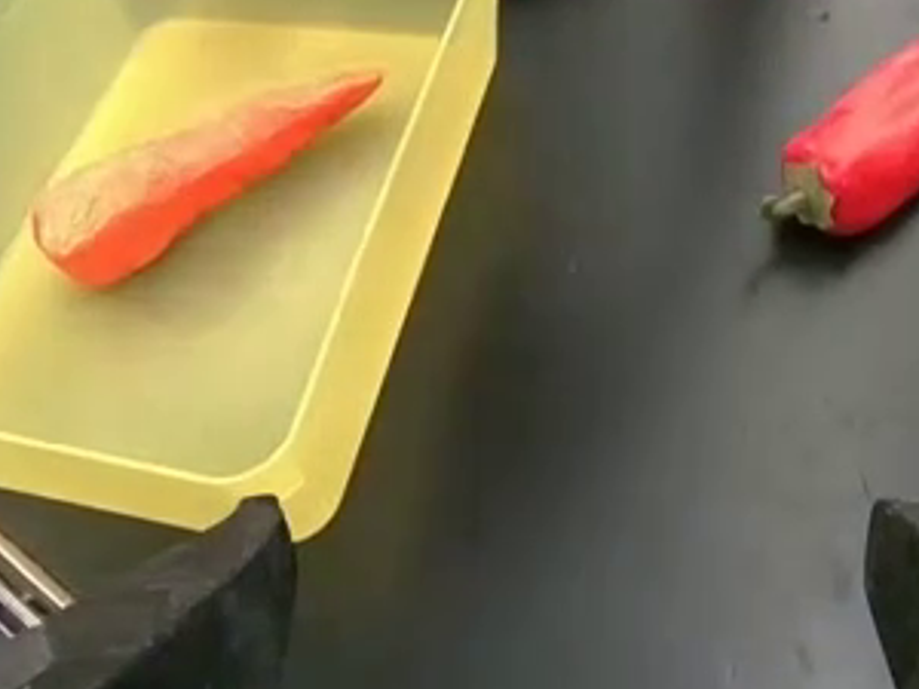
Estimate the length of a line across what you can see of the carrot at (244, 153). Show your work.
Actual size: about 14.3 cm
Edge pixels: (45, 253), (379, 86)
Size in the image = sqrt((379 - 45)^2 + (253 - 86)^2) = 373 px
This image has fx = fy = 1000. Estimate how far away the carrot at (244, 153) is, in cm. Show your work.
Depth = focal length * actual size / size in the image = 1000 * 14.3 / 373 = 38.3 cm
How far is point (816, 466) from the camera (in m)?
0.309
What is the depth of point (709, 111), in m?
0.389
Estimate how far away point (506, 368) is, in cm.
34.0
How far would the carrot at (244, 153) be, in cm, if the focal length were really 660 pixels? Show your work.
Depth = focal length * actual size / size in the image = 660 * 14.3 / 373 = 25.3 cm
